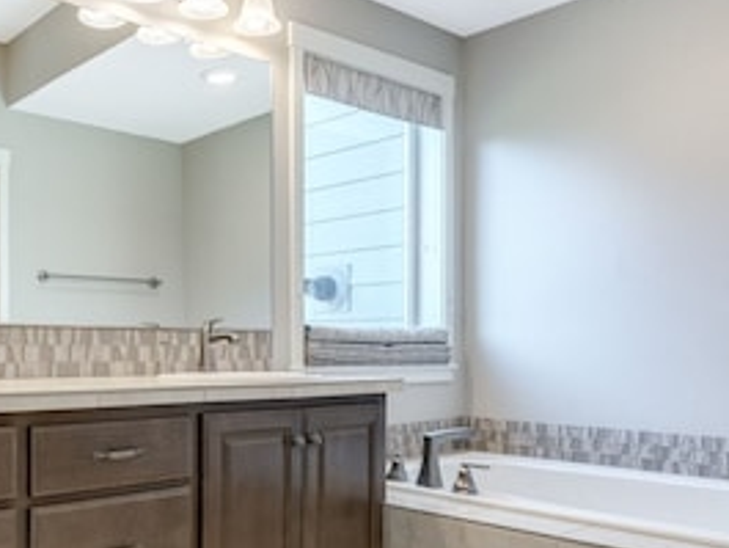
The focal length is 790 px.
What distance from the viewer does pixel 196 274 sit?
99.1 inches

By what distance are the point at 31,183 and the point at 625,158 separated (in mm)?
2151

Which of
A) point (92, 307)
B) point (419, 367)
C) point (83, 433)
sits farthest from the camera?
point (419, 367)

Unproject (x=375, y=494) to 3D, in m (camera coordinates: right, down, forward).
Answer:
(0.02, 0.67, 2.39)

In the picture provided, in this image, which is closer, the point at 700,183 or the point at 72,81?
the point at 72,81

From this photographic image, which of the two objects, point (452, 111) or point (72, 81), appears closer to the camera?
point (72, 81)

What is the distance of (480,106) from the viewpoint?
363cm

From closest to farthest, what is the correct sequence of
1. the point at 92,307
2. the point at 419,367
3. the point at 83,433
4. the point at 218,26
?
the point at 83,433 → the point at 92,307 → the point at 218,26 → the point at 419,367

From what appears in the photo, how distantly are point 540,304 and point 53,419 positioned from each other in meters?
2.27

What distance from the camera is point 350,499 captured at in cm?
229

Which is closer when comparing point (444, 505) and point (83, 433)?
point (83, 433)

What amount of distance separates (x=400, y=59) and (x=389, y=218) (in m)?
0.62

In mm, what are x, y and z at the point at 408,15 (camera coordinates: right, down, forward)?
(131, -1006, 3423)

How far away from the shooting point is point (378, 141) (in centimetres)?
333

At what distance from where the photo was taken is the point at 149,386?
170cm

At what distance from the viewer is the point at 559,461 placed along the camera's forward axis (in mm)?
3255

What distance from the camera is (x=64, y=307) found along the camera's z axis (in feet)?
6.98

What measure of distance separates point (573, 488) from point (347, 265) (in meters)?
1.16

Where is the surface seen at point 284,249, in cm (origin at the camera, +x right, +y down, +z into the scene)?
(-29, -8, 277)

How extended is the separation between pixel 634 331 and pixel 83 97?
2108mm

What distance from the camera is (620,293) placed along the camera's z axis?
126 inches

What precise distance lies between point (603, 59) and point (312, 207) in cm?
123

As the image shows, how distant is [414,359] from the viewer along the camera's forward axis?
3.29m
